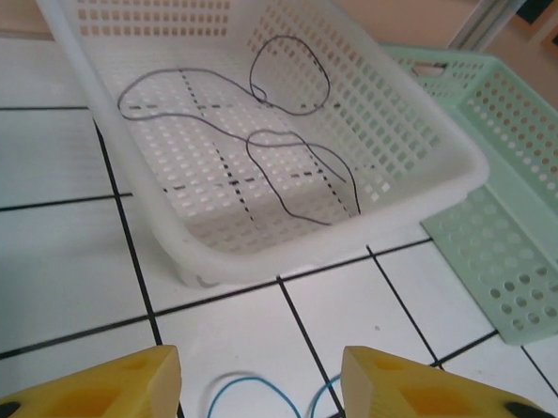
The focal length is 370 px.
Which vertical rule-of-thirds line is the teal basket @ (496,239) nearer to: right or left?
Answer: Right.
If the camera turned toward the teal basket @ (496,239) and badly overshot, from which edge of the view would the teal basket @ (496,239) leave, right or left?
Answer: Left.
